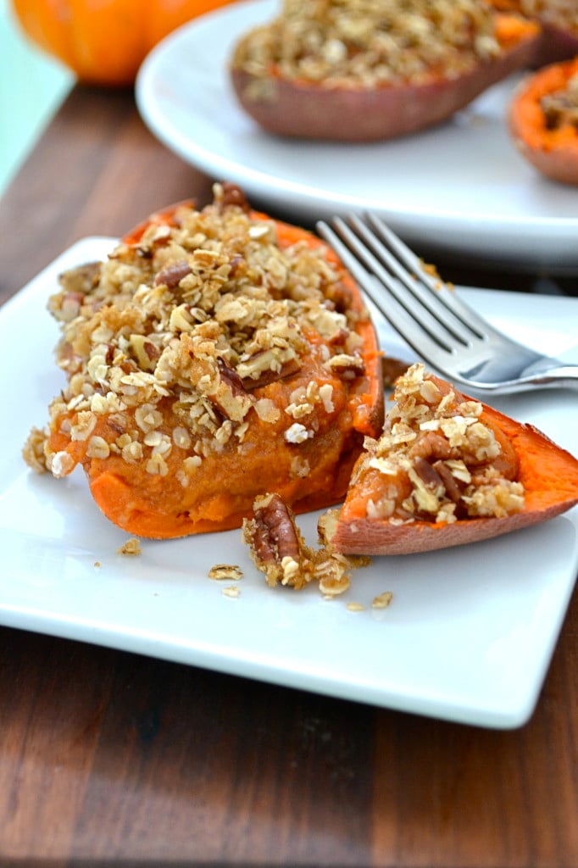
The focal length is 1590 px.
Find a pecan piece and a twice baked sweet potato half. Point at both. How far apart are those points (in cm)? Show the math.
Pecan piece: pixel (277, 542), depth ≈ 32.8 cm
Twice baked sweet potato half: pixel (211, 372), depth ≈ 33.9 cm
Gap across the image ≈ 3.8 cm
Depth gap = 33.9 - 32.8 = 1.1 cm
Distance = √(gap across the image² + depth gap²) = √(3.8² + 1.1²) = 4.0 cm
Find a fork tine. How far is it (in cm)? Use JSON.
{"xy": [395, 288], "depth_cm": 40.1}
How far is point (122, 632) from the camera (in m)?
0.306
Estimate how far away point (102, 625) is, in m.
0.307
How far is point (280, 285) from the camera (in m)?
0.369
